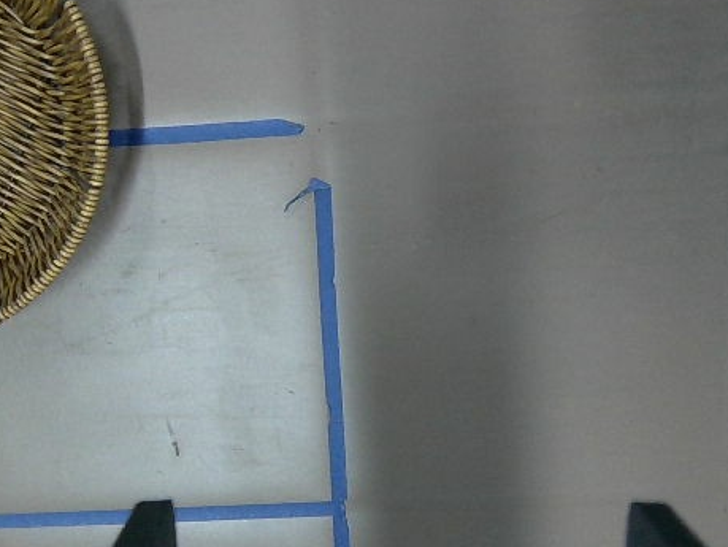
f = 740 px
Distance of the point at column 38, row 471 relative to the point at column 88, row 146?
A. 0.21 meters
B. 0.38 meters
A
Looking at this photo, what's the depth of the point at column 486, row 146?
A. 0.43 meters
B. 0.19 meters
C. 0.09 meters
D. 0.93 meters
A
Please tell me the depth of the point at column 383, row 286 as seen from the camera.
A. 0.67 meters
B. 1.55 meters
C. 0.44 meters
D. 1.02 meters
C
